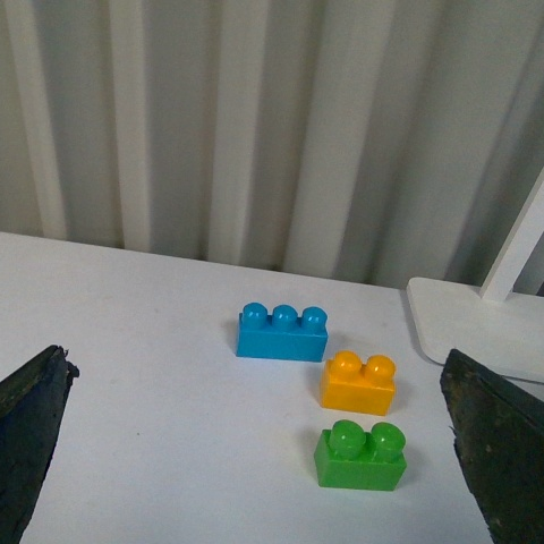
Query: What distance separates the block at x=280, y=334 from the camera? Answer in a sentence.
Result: In this image, the depth of the block at x=280, y=334 is roughly 48.8 cm.
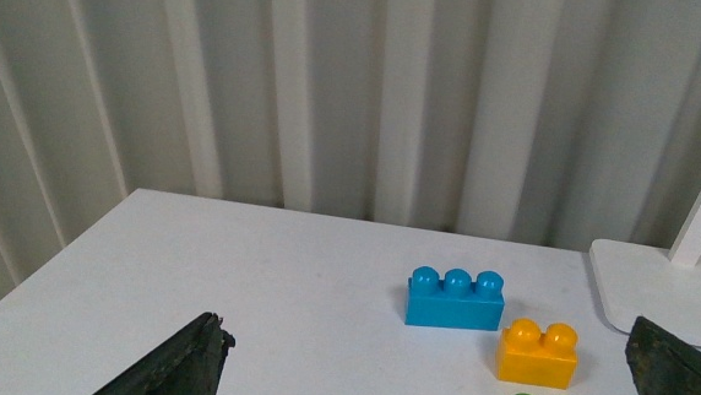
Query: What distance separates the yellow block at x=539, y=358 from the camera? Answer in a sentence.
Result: In this image, the depth of the yellow block at x=539, y=358 is roughly 43.1 cm.
